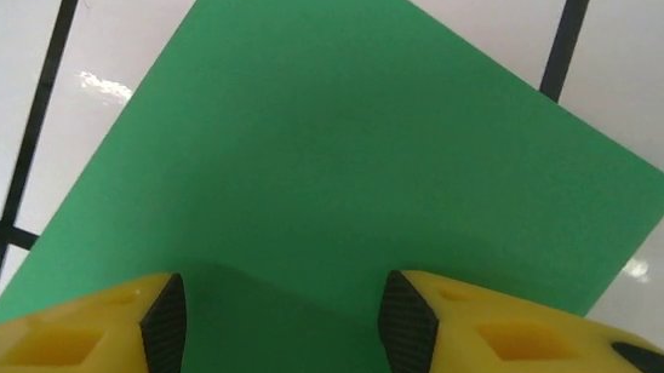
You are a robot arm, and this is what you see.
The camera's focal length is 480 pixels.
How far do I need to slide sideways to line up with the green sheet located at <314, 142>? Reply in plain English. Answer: 0.5 cm to the right to line up with the green sheet located at <314, 142>.
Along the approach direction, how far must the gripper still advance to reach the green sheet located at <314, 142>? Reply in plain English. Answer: I'd say 1.6 cm.
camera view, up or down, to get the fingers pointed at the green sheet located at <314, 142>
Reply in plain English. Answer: Up, in its own frame.
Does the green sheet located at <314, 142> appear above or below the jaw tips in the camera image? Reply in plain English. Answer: In the camera image, the green sheet located at <314, 142> is above the jaw tips.
